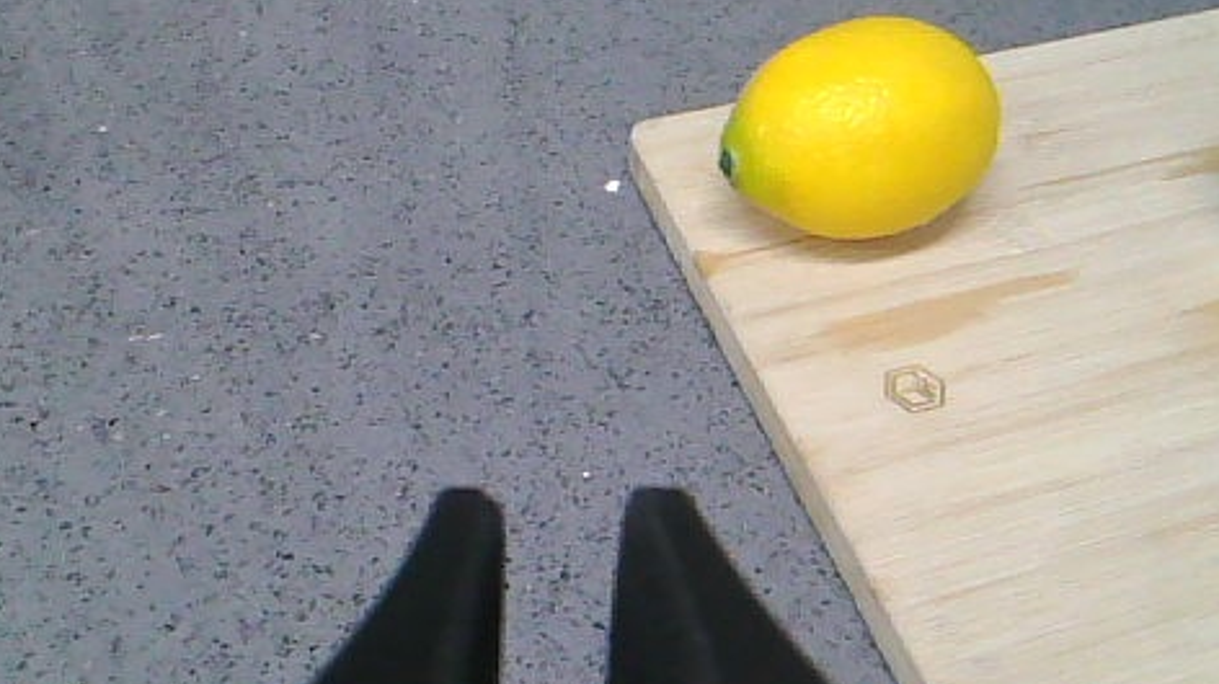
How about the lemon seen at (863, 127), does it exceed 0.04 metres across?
Yes.

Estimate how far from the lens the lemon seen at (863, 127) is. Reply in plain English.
The estimated depth of the lemon seen at (863, 127) from the camera is 36.1 centimetres.

